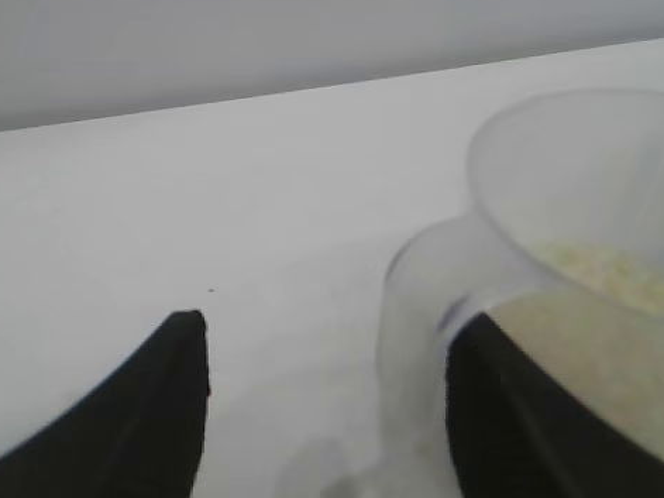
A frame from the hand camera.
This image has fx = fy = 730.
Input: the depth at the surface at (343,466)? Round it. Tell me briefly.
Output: The surface at (343,466) is at a depth of 7 inches.
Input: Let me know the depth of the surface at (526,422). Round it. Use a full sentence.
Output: In this image, the depth of the surface at (526,422) is roughly 3 inches.
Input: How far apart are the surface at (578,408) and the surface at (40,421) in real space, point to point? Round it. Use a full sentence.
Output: The 3D distance between the surface at (578,408) and the surface at (40,421) comes to 5 inches.
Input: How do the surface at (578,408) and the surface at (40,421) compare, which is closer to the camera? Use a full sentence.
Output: Comparing the surface at (578,408) with the surface at (40,421), the nearer to the camera is the surface at (578,408).
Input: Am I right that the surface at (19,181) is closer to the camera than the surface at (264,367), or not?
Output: No
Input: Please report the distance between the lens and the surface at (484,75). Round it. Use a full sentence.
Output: The distance between the lens and the surface at (484,75) is 13 inches.
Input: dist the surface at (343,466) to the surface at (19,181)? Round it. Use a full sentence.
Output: As the crow flies, the surface at (343,466) to the surface at (19,181) is 6 inches.
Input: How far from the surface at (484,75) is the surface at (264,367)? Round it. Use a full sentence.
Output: The vector from the surface at (264,367) to the surface at (484,75) has a length of 8 inches.
